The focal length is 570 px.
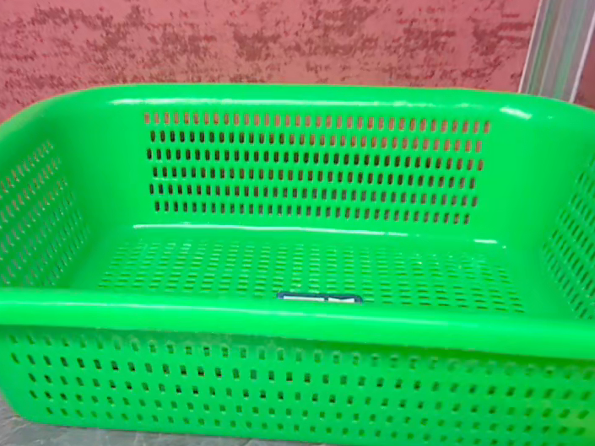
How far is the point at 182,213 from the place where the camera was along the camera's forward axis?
44.9 cm

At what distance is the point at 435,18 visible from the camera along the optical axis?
1.700 feet

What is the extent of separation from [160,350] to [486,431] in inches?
5.78

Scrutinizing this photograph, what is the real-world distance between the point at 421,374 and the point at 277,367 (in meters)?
0.058

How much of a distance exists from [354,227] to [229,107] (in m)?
0.126

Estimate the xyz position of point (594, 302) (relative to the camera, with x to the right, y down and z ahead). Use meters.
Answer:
(0.164, 0.043, 0.324)

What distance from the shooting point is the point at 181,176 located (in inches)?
17.24

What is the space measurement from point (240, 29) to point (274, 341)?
33.1 cm

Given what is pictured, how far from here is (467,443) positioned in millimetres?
254

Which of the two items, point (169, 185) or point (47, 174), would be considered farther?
point (169, 185)

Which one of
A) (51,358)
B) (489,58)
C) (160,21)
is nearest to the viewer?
(51,358)

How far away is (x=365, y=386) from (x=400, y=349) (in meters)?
0.027

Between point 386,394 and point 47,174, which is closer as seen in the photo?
point 386,394

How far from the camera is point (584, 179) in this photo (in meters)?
0.365

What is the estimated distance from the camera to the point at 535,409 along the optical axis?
233mm

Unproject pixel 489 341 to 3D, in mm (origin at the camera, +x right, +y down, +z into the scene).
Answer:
(67, 40, 200)

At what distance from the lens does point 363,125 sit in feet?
1.389

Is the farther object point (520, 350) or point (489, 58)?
point (489, 58)

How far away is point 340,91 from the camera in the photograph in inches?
16.56

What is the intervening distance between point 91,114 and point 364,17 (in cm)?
23.6

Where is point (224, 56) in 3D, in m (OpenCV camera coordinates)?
(-0.062, -0.125, 0.496)

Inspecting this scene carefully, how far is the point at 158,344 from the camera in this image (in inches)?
8.86

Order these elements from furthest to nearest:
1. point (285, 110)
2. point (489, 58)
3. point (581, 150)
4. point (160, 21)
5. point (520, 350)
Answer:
point (489, 58) → point (160, 21) → point (285, 110) → point (581, 150) → point (520, 350)
